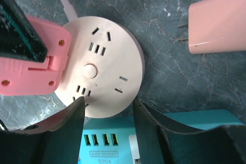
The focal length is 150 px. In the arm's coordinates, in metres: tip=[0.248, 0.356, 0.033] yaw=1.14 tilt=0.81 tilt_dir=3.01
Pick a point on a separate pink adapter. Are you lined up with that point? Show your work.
Separate pink adapter: pixel (220, 25)
Where the gripper would land if it went straight down: (108, 99)
Gap right in the image: about 0.088 m
Gap up in the image: about 0.062 m
Image right, in the arm's axes = (cos(yaw), sin(yaw)) = (cos(1.14), sin(1.14)) = (0.418, 0.909)
Image up, in the arm's axes = (-sin(yaw), cos(yaw)) = (-0.909, 0.418)
Move = gap right * image right + gap up * image up = 0.088 * (0.418, 0.909) + 0.062 * (-0.909, 0.418) = (-0.020, 0.106) m
Goal = tip + move = (0.248, 0.356) + (-0.020, 0.106) = (0.228, 0.462) m
Length of the move = sqrt((-0.020)^2 + 0.106^2) = 0.108 m
Lined up (within 0.02 m)? 0.108 >= 0.02, so no
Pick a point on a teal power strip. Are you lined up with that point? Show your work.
Teal power strip: pixel (202, 118)
Where the gripper would land if it went straight down: (108, 99)
Gap right in the image: about 0.085 m
Gap up in the image: about -0.014 m
Image right, in the arm's axes = (cos(yaw), sin(yaw)) = (cos(1.14), sin(1.14)) = (0.418, 0.909)
Image up, in the arm's axes = (-sin(yaw), cos(yaw)) = (-0.909, 0.418)
Move = gap right * image right + gap up * image up = 0.085 * (0.418, 0.909) + (-0.014) * (-0.909, 0.418) = (0.048, 0.071) m
Goal = tip + move = (0.248, 0.356) + (0.048, 0.071) = (0.296, 0.427) m
Length of the move = sqrt(0.048^2 + 0.071^2) = 0.086 m
Lined up (within 0.02 m)? 0.086 >= 0.02, so no
